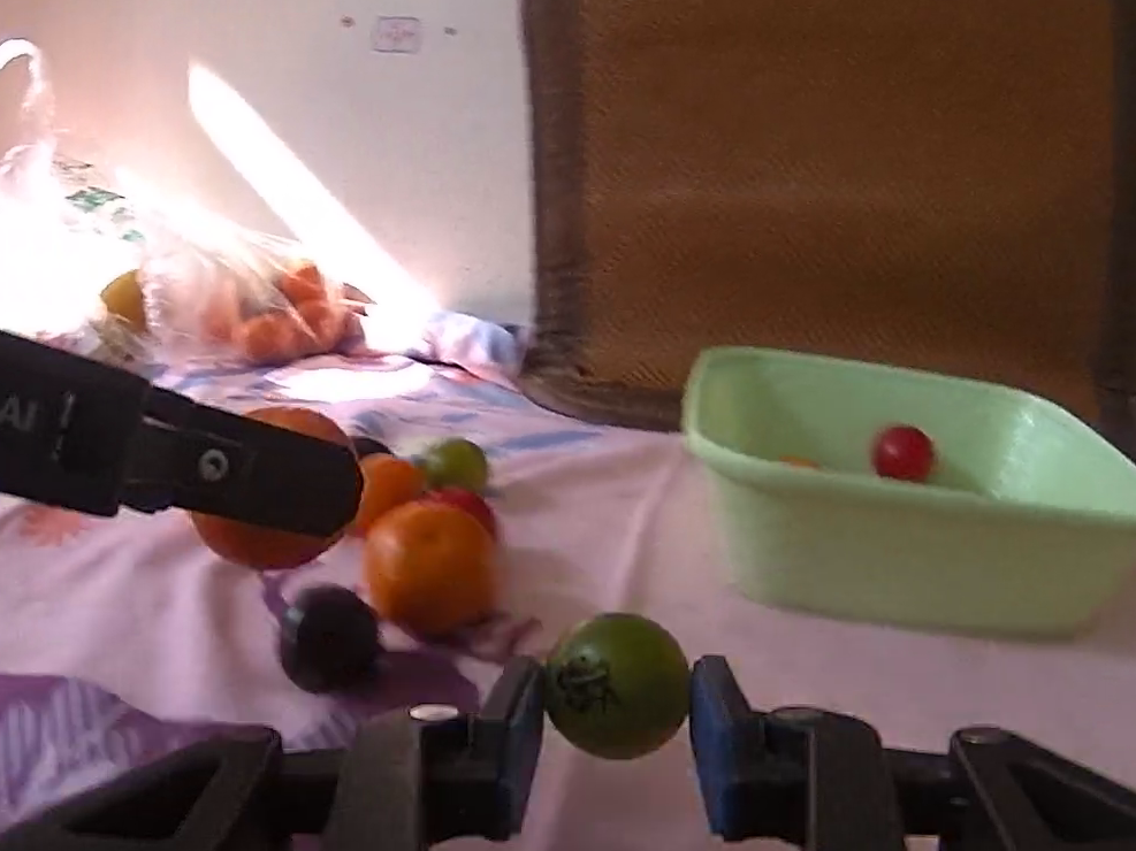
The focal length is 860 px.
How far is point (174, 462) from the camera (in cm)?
16.1
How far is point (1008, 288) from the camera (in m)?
0.46
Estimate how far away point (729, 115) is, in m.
0.47
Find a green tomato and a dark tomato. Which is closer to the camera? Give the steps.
Green tomato: at (618, 683), depth ~ 12.8 cm
Dark tomato: at (330, 635), depth ~ 21.5 cm
Compare the depths: 12.8 < 21.5
Closer to the camera: green tomato
